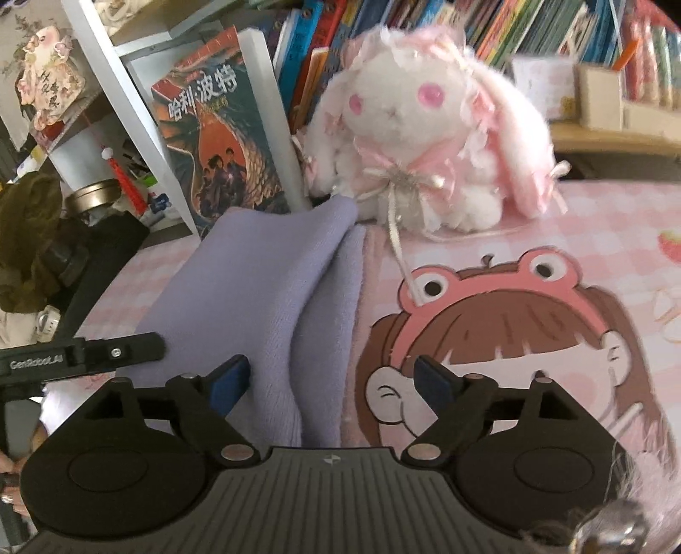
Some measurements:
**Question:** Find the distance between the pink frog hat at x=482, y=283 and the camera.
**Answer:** 0.208 m.

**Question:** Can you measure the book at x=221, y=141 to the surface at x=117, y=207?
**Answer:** 0.416 m.

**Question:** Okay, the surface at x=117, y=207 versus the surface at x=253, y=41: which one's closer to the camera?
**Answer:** The surface at x=253, y=41.

